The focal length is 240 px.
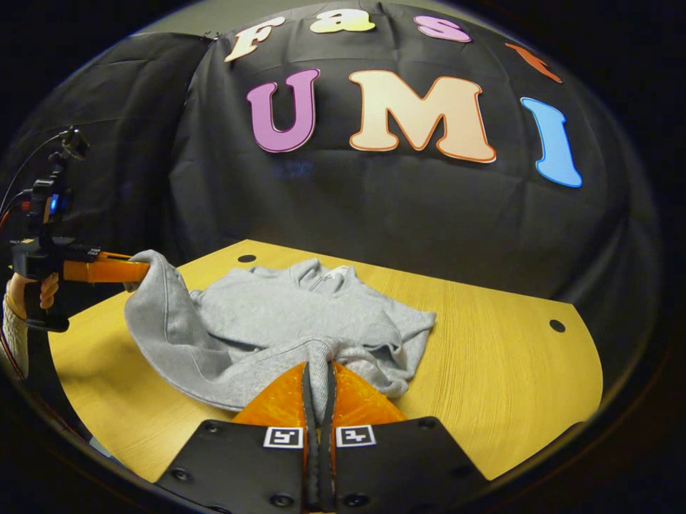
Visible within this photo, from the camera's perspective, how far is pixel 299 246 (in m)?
0.723

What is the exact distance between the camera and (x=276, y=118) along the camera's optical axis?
549mm

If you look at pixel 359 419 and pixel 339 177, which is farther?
pixel 339 177

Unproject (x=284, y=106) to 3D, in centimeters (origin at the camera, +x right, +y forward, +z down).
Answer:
(-15.9, 52.2, -51.0)

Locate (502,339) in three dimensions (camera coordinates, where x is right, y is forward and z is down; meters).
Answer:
(0.314, 0.336, 0.174)

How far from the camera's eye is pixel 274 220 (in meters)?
0.716

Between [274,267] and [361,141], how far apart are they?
45.1 cm

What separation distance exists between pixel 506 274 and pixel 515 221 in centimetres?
15.9

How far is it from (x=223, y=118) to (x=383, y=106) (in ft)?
1.876

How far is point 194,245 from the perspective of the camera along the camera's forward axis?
872 millimetres

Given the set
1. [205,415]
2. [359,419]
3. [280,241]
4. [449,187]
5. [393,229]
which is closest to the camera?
[359,419]

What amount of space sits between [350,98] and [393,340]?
628 millimetres

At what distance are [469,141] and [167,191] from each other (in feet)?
3.678

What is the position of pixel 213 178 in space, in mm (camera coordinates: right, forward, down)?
(-493, 740, -351)

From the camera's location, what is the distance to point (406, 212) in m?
0.552

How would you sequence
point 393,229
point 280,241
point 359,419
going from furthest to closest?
point 280,241 > point 393,229 > point 359,419

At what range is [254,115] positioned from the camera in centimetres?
56.0

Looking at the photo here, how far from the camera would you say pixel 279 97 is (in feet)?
1.677

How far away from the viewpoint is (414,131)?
1.498 ft

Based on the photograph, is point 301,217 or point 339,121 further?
point 301,217

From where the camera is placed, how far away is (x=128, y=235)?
0.639 m

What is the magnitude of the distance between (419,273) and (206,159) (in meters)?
0.895

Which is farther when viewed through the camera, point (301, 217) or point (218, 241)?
point (218, 241)
